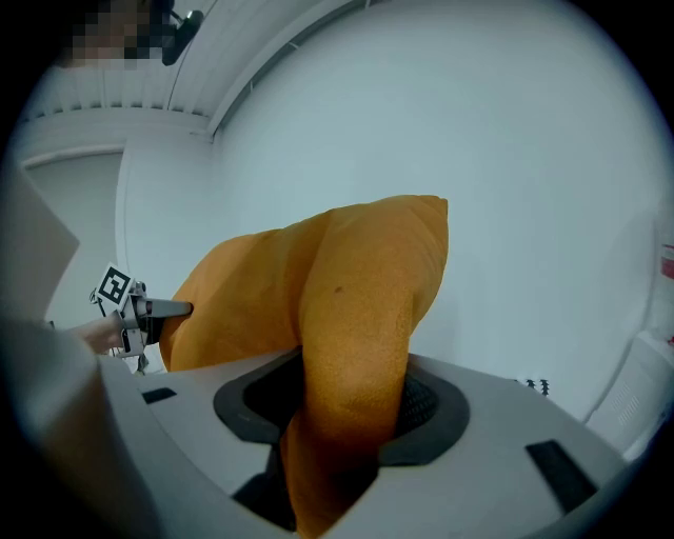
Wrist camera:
Question: distance camera pixel x=392, y=174
Report lengths in centimetres. Just the number.
Answer: 51

Question: Let me check the distance from pixel x=403, y=183 to pixel x=483, y=264. Report lengths in centimetres. Just the number.
Answer: 38

Question: Farther one, pixel x=447, y=139 or pixel x=217, y=194?
Answer: pixel x=217, y=194

Question: Report the depth value at pixel x=336, y=161. Report lengths in centimetres. Just the number.
Answer: 63

Question: quick check: pixel x=483, y=264 or pixel x=403, y=183 closer to cam?
Answer: pixel x=483, y=264

Question: Pixel x=447, y=139 from pixel x=439, y=191, distance (centimetres)? Just the number.
Answer: 19

Question: Find the depth of pixel x=439, y=191. Report lengths in centimetres. Just the number.
Answer: 43

